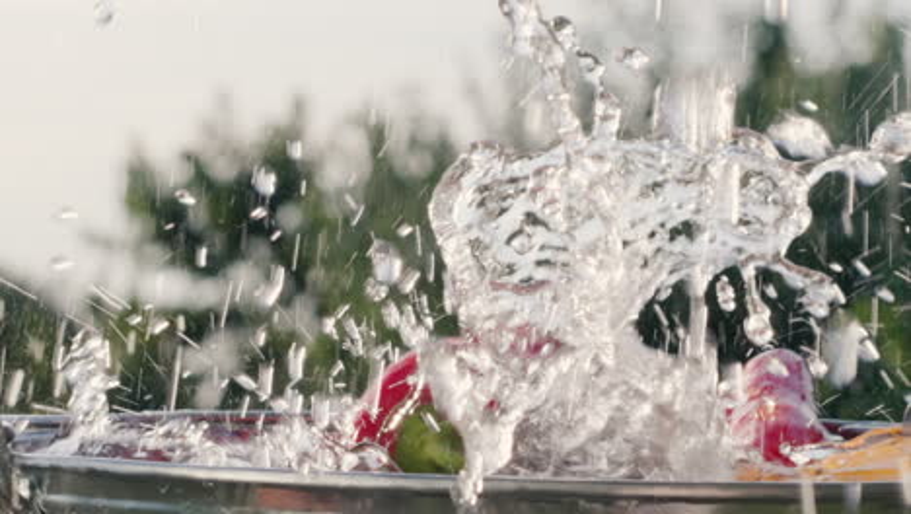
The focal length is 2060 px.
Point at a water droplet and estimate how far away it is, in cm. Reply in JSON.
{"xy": [801, 137], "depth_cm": 86.7}
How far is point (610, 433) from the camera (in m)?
0.629
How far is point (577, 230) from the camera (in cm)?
78.7
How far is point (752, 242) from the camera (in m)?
0.832
